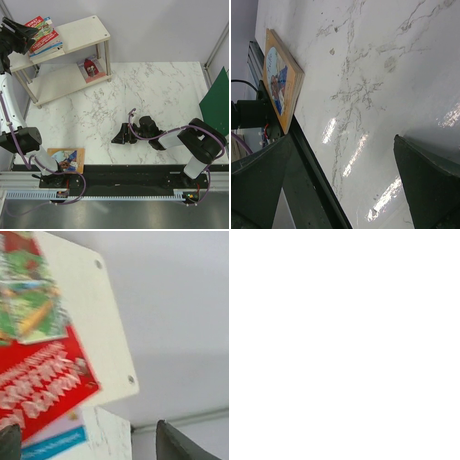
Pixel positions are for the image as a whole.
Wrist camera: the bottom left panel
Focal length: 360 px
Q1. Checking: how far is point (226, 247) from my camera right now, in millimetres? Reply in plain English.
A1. Looking through the camera, point (226, 247) is about 521 mm away.

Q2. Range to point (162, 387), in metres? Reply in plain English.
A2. Measured from the camera, point (162, 387) is 0.93 m away.

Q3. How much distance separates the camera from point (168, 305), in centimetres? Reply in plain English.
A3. Along the camera's viewing axis, point (168, 305) is 63 cm out.

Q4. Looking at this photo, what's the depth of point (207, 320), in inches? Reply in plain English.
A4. The distance from the camera to point (207, 320) is 26 in.

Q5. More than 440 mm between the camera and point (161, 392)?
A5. Yes

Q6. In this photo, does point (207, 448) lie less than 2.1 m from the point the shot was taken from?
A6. Yes

